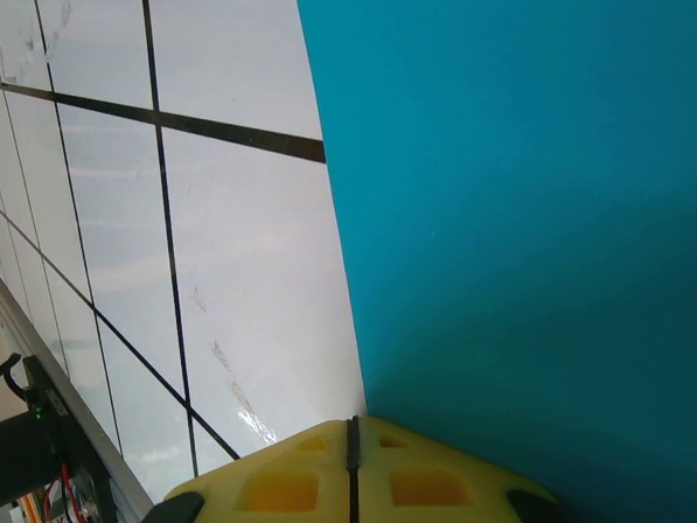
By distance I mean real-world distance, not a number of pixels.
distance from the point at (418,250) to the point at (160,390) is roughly 15 cm
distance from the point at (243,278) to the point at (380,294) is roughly 5 cm
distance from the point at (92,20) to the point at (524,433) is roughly 17 cm
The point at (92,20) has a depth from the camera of 14 cm.
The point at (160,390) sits 18 cm from the camera.
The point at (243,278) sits 11 cm from the camera.
